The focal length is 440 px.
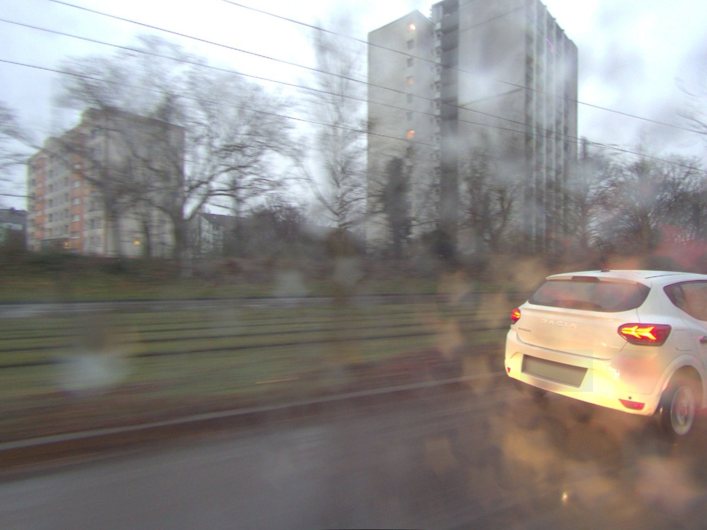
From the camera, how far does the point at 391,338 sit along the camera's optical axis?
8346 mm

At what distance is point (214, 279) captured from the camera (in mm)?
24462

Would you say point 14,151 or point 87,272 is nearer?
point 87,272

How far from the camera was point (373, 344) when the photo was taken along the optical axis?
25.0ft

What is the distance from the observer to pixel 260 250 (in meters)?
30.3

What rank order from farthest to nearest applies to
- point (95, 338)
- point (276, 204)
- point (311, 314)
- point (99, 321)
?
point (276, 204)
point (311, 314)
point (99, 321)
point (95, 338)

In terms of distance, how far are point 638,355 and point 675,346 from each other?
2.01 ft

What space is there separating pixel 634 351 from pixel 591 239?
136 feet

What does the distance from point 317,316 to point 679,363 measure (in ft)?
31.5

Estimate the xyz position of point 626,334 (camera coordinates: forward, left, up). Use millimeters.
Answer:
(3366, -2185, -536)

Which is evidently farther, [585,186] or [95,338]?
[585,186]

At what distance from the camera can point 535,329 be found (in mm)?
3569

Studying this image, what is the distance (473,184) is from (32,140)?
27193mm

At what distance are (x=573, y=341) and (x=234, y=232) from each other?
27.8 meters

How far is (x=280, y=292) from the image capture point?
2332 centimetres

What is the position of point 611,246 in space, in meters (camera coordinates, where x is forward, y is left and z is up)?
(47.21, -28.85, 2.01)

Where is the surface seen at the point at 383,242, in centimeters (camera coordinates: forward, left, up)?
(3540, -249, 180)

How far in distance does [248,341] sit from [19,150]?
31.6 metres

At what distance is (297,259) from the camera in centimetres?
2831

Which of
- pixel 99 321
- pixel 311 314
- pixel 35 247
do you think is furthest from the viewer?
pixel 35 247

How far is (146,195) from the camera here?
3027 centimetres

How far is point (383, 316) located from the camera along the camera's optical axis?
481 inches

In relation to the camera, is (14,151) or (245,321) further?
(14,151)
